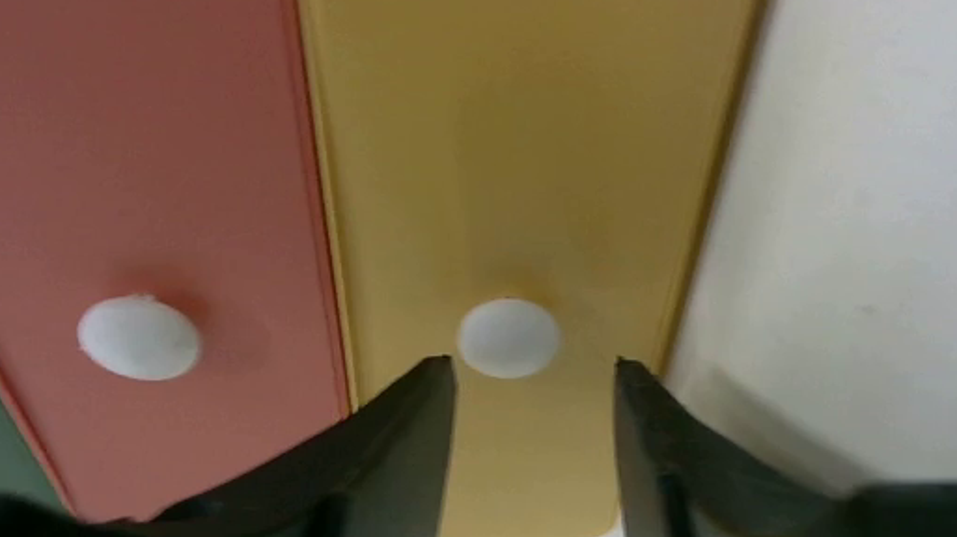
**Please identify which of the orange-red drawer seen at (125, 81) and the knob seen at (508, 336) is nearest the camera.**
the orange-red drawer

**Looking at the knob seen at (508, 336), how wide is it? (in centimetres)**
roughly 2.2 cm

**What's the camera depth reading for the yellow drawer seen at (517, 81)? (in centimetres)**
roughly 12.0 cm

